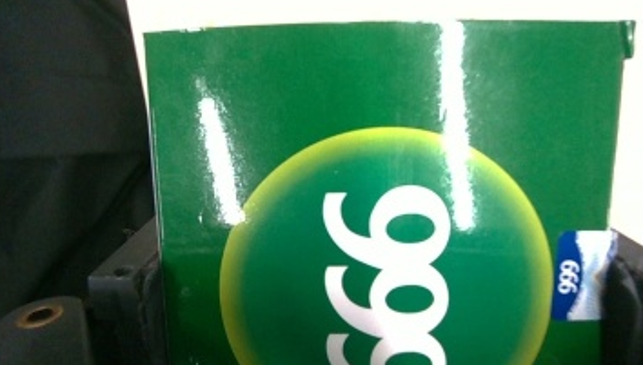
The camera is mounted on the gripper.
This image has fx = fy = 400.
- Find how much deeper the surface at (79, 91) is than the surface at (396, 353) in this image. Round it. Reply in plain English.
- I'd say 0.22 metres.
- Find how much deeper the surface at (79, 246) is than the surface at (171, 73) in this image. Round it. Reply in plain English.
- I'd say 0.26 metres.
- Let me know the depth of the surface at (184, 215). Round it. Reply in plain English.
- Maybe 0.07 metres.
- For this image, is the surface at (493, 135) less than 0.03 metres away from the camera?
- No.
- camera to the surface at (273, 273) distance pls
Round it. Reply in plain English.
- Maybe 0.07 metres.
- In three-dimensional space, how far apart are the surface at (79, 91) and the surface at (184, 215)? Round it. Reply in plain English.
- About 0.28 metres.
